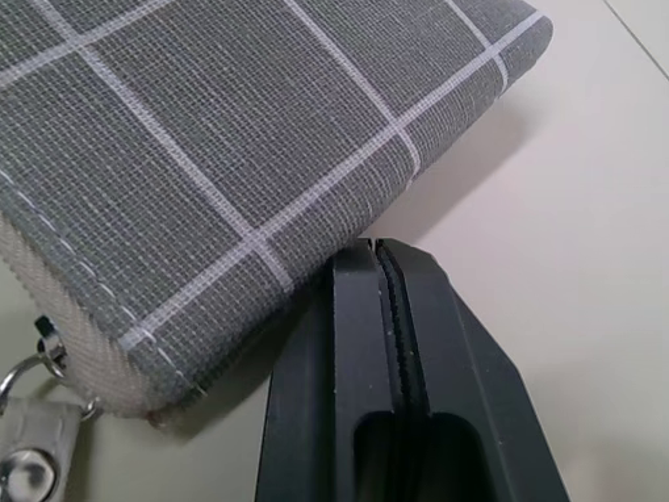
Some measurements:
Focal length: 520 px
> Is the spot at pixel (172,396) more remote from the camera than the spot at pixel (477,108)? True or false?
false
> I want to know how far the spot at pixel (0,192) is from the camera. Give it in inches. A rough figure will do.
3
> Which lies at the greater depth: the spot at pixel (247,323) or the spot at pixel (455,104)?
spot at pixel (455,104)
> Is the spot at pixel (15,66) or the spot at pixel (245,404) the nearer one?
spot at pixel (15,66)
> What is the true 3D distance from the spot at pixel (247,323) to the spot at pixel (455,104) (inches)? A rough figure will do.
2
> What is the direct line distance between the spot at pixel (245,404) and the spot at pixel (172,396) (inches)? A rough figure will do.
1
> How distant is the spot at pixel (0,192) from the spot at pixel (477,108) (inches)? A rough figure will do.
3
